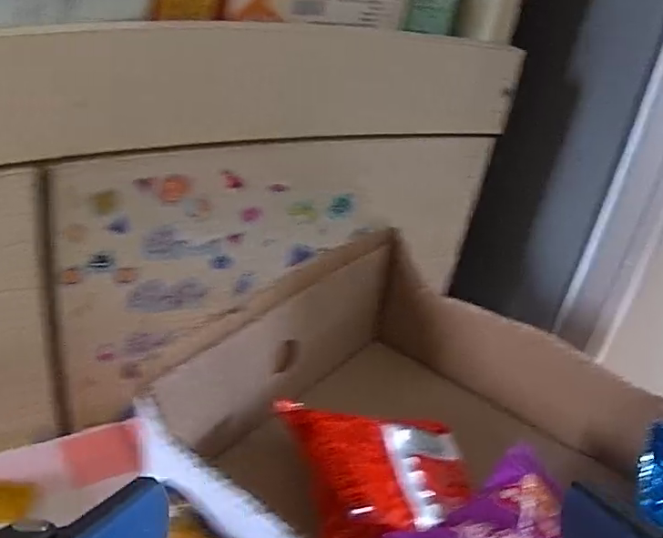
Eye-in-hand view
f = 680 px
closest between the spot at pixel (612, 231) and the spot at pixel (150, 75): the spot at pixel (150, 75)
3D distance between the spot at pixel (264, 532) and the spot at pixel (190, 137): 17.6 cm
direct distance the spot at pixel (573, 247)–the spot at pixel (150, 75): 32.4 cm
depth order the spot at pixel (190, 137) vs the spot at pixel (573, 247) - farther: the spot at pixel (573, 247)
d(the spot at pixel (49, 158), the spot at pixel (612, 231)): 35.0 cm
